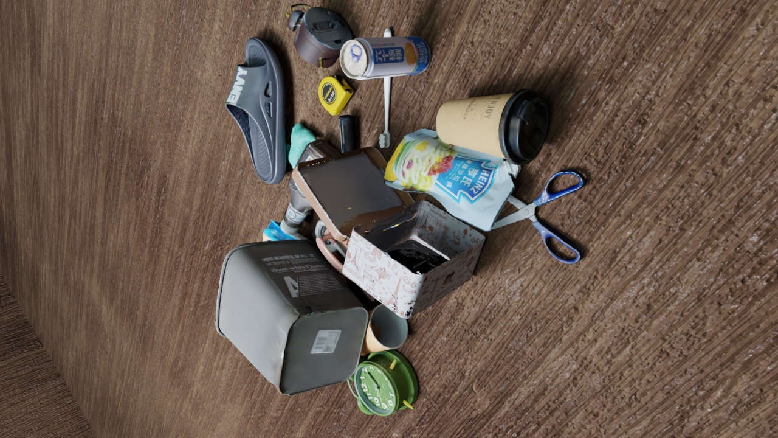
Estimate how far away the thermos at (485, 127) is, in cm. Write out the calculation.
Opposite edges: (435, 127), (548, 127)
Real size across the line of sight ≈ 14.5 cm
Size in the image = 548 - 435 = 113 px
Focal length ≈ 560 px
Distance = focal length × real size / size in the image = 560 × 14.5 / 113 = 71.9 cm
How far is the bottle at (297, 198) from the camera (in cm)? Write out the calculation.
Opposite edges: (327, 141), (283, 231)
Real size across the line of sight ≈ 18.0 cm
Size in the image = √((327 - 283)² + (231 - 141)²) = 100 px
Distance = focal length × real size / size in the image = 560 × 18.0 / 100 = 100.8 cm
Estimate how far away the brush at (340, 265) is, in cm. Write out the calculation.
Opposite edges: (316, 230), (375, 300)
Real size across the line of sight ≈ 15.4 cm
Size in the image = √((375 - 316)² + (300 - 230)²) = 92 px
Distance = focal length × real size / size in the image = 560 × 15.4 / 92 = 93.7 cm
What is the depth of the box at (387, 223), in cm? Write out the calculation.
Opposite edges: (298, 164), (455, 289)
Real size across the line of sight ≈ 29.5 cm
Size in the image = √((455 - 298)² + (289 - 164)²) = 201 px
Distance = focal length × real size / size in the image = 560 × 29.5 / 201 = 82.2 cm
